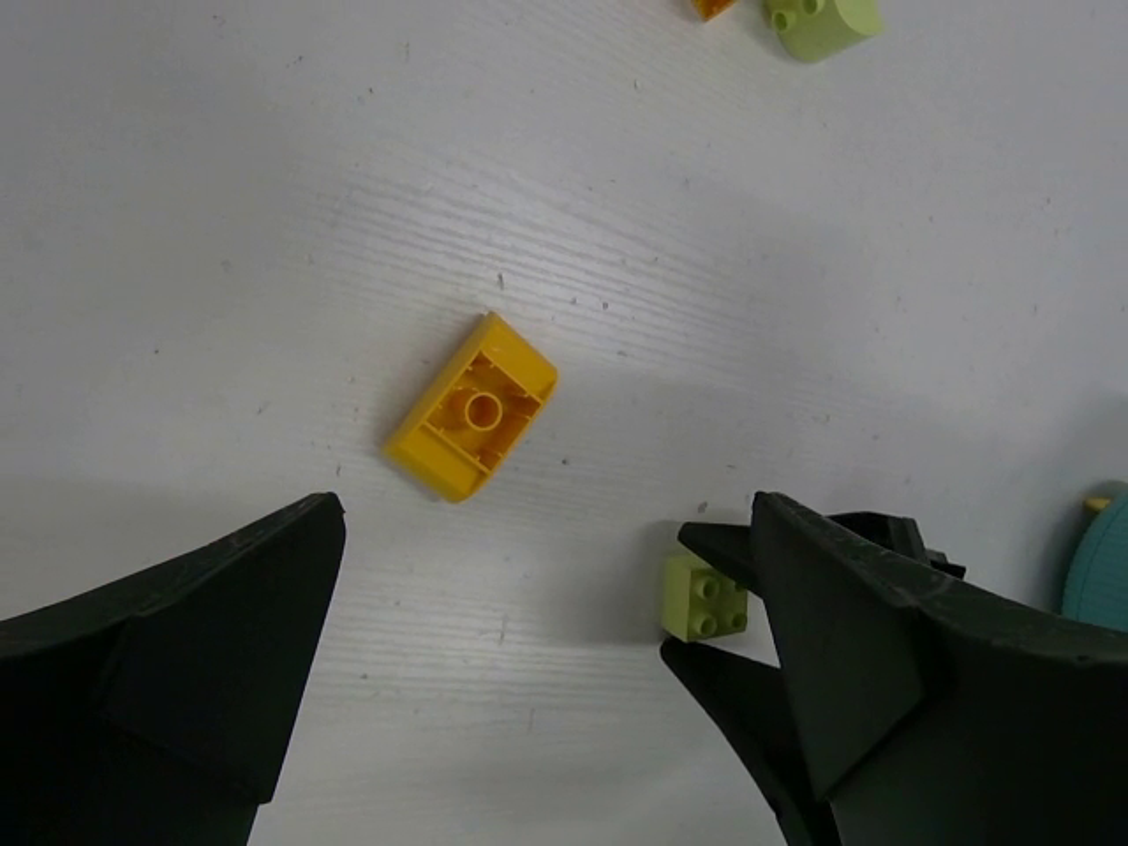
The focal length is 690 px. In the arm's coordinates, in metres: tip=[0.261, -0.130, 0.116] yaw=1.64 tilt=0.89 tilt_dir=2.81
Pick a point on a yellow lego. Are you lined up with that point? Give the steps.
Yellow lego: at (496, 386)
Going straight down, the gripper lands at: (437, 460)
Offset right in the picture: about 0.022 m
Offset up in the picture: about 0.024 m
Picture right, in the arm's axes = (cos(yaw), sin(yaw)) = (cos(1.64), sin(1.64)) = (-0.069, 0.998)
Picture up, in the arm's axes = (-sin(yaw), cos(yaw)) = (-0.998, -0.069)
Move = offset right * picture right + offset up * picture up = 0.022 * (-0.069, 0.998) + 0.024 * (-0.998, -0.069) = (-0.025, 0.020) m
New position = tip + move = (0.261, -0.130) + (-0.025, 0.020) = (0.236, -0.110) m
Length of the move = sqrt((-0.025)^2 + 0.020^2) = 0.032 m
Lined up (within 0.02 m)? 0.032 >= 0.02, so no
